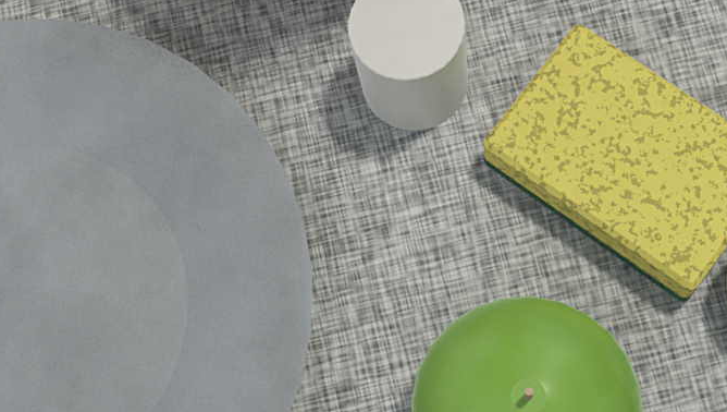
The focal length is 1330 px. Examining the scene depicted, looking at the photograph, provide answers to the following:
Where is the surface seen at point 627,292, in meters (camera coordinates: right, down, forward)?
(0.099, 0.033, 0.500)

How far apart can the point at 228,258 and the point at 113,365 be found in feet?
0.20

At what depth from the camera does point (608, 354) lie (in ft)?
1.43

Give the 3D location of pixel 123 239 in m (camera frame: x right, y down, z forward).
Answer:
(-0.094, 0.013, 0.521)

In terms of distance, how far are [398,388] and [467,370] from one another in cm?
7.3

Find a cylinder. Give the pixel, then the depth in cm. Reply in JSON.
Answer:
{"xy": [409, 49], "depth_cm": 47.6}

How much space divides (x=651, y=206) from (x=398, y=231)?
9.7 cm

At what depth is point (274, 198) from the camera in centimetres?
50.7

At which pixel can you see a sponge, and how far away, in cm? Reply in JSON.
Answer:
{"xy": [631, 161], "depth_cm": 48.9}

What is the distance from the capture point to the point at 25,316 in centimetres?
51.6

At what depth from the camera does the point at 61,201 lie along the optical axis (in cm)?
52.7

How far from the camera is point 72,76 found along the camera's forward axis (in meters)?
0.53

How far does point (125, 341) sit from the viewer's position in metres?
0.51

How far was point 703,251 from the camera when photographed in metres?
0.48

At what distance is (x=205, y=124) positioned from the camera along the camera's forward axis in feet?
1.71
